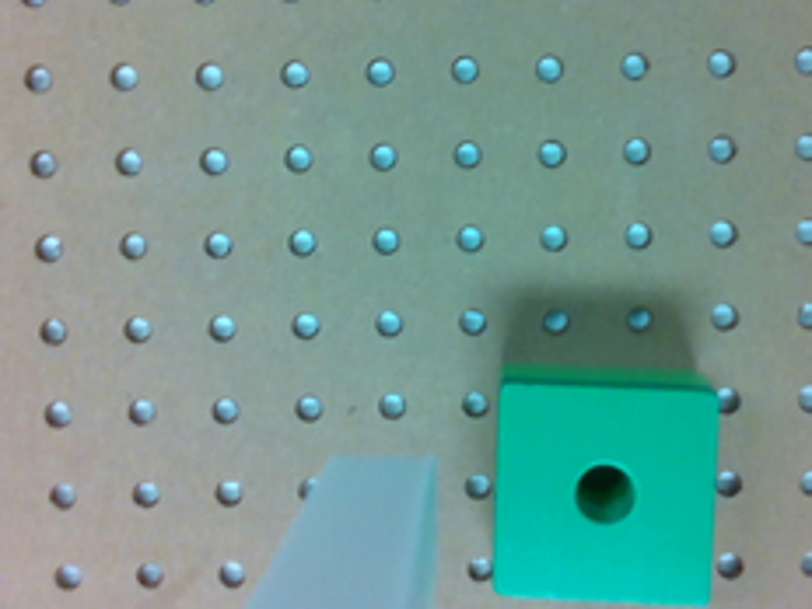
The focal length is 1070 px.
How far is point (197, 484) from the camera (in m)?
0.33
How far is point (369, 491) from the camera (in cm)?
13.5
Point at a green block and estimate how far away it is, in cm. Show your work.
Pixel: (603, 484)
Opposite edges: (602, 598), (609, 371)
Size in pixels = sqrt((609 - 602)^2 + (598 - 371)^2) = 227 px
Actual size: about 6.2 cm
Depth = focal length * actual size / size in pixels = 1070 * 6.2 / 227 = 29.2 cm
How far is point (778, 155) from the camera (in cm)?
31.9
